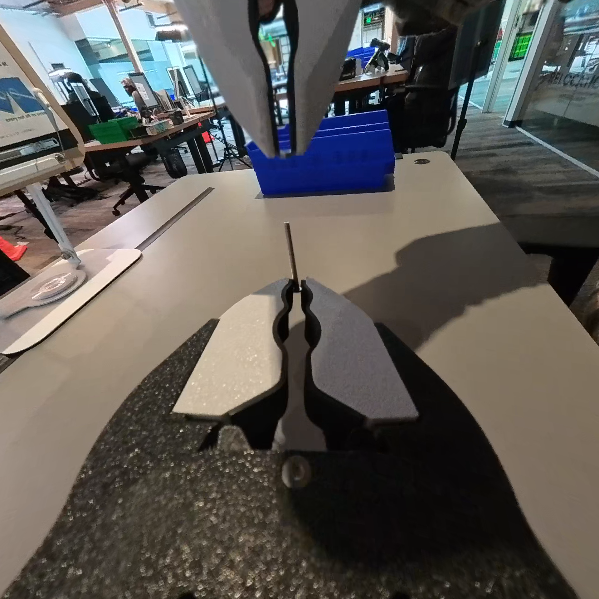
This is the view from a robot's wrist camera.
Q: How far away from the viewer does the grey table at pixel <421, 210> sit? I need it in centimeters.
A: 41.7
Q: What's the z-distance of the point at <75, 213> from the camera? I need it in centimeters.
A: 318.0
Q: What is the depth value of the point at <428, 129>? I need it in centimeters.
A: 165.2
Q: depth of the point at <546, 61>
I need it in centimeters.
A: 281.2
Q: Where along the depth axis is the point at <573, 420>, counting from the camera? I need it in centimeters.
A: 17.1
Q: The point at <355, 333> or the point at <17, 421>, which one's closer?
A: point at <355, 333>
